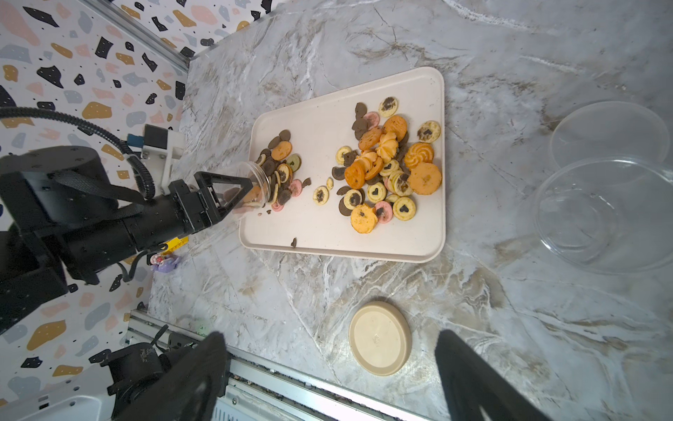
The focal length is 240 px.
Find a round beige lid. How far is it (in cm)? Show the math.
Location: (379, 334)
Edges: (353, 352), (407, 325)
Span in pixels = sqrt((407 - 353)^2 + (352 - 325)^2) = 60 px
Actual span: about 8.3 cm
Distance from the camera = focal length * actual span / span in pixels = 240 * 8.3 / 60 = 33.2 cm
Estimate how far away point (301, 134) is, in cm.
45.7
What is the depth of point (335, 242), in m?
0.38
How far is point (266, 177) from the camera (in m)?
0.41
